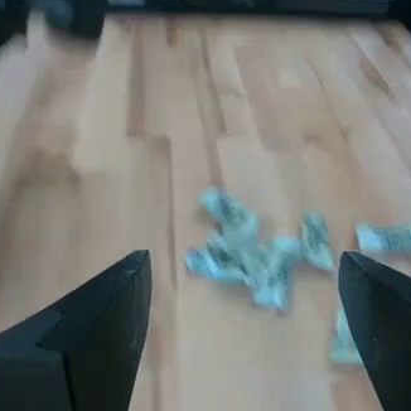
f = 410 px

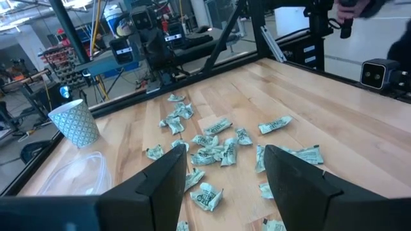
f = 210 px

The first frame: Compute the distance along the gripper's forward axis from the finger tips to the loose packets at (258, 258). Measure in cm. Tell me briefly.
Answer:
Around 16 cm to go.
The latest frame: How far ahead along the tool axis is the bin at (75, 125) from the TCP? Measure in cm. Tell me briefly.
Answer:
30 cm more.
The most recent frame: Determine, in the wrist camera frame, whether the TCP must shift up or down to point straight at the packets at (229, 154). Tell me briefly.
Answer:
Nudge it down.
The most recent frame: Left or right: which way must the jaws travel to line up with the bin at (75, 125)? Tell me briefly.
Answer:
From what I can see, left.
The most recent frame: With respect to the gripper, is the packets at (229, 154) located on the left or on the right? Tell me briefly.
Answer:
The answer is right.
